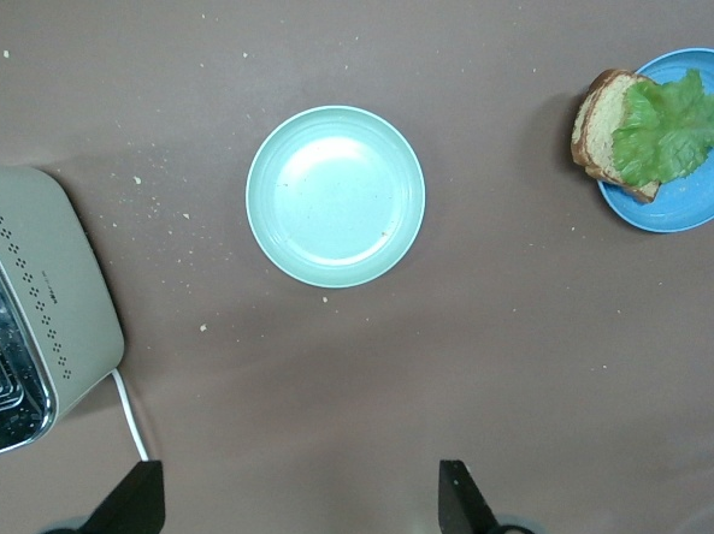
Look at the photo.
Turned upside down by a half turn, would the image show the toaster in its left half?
no
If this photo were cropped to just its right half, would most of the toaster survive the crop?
no
